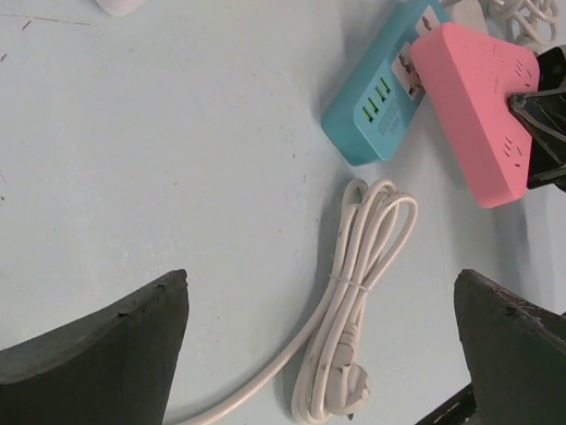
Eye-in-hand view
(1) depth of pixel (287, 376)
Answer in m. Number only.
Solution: 0.308
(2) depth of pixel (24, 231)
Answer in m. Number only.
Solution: 0.223
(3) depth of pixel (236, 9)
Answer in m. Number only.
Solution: 0.299
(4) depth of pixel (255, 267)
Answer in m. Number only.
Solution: 0.297
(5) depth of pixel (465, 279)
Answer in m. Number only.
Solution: 0.135
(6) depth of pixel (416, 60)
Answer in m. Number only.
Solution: 0.337
